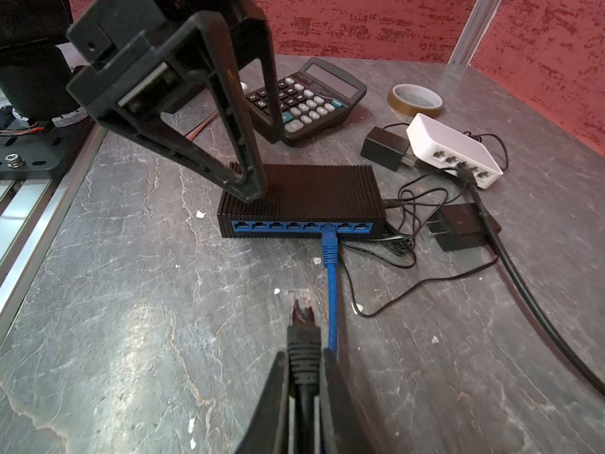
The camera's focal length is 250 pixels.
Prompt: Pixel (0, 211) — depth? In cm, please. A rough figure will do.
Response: 22 cm

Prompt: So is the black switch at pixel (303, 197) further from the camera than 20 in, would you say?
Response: No

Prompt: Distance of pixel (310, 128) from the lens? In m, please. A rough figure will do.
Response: 0.32 m

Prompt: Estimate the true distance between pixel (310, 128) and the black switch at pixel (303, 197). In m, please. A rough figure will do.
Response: 0.14 m

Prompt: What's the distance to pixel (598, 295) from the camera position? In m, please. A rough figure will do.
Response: 0.24 m

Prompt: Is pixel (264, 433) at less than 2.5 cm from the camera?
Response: No

